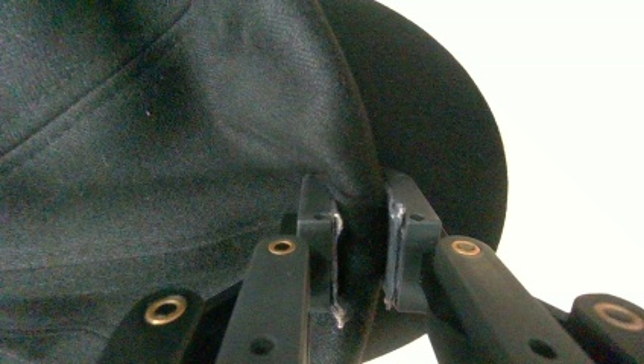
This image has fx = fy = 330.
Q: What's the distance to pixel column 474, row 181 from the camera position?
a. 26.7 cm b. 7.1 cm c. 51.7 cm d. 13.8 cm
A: d. 13.8 cm
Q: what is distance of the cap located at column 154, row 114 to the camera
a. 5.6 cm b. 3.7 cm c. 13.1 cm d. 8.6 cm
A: c. 13.1 cm
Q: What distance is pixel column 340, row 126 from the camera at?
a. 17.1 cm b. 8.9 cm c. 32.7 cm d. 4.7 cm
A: b. 8.9 cm
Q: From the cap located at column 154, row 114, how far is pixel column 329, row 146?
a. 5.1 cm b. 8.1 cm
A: b. 8.1 cm
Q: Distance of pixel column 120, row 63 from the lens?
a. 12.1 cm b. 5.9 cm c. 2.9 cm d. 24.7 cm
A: a. 12.1 cm
